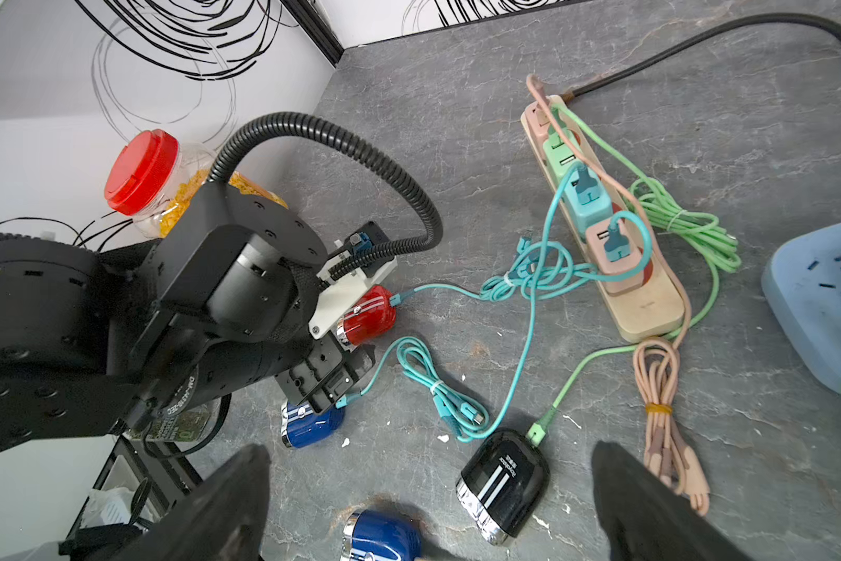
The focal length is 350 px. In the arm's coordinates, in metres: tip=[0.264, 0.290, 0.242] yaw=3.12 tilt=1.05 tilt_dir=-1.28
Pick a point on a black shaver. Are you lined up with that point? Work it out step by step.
Black shaver: pixel (502, 484)
Where the gripper would land, going straight down: (570, 467)
Error right in the image ~ -0.046 m
Error up in the image ~ -0.011 m
Image right, in the arm's axes = (cos(yaw), sin(yaw)) = (cos(3.12), sin(3.12)) = (-1.000, 0.022)
Image up, in the arm's axes = (-sin(yaw), cos(yaw)) = (-0.022, -1.000)
Move = error right * image right + error up * image up = -0.046 * (-1.000, 0.022) + (-0.011) * (-0.022, -1.000) = (0.046, 0.010) m
Target = tip + move = (0.264, 0.290) + (0.046, 0.010) = (0.310, 0.300) m
Length of the move = sqrt(0.046**2 + 0.010**2) = 0.047 m
Lined up (within 0.02 m)? 0.047 >= 0.02, so no
